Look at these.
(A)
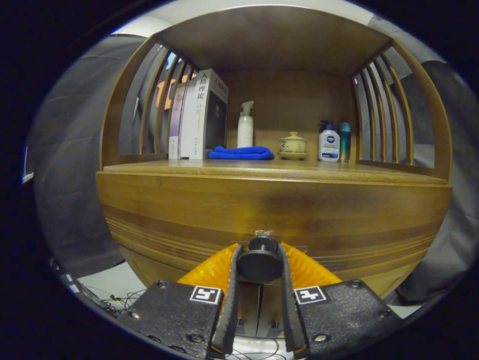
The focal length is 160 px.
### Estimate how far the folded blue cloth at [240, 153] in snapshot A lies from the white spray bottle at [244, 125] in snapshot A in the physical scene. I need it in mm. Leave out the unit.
138

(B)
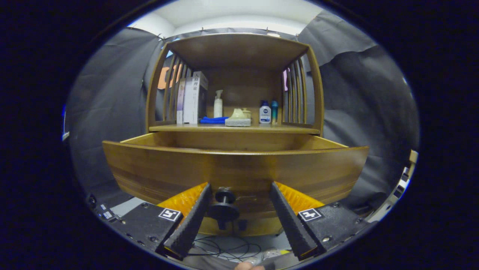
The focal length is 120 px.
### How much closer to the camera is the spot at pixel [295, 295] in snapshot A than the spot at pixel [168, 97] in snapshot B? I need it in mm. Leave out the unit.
359

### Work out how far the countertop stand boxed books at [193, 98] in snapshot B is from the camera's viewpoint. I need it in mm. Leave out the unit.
464

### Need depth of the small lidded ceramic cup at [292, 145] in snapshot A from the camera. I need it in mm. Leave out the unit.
377

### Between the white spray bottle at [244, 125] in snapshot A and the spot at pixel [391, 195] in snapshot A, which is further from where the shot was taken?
white spray bottle at [244, 125] in snapshot A

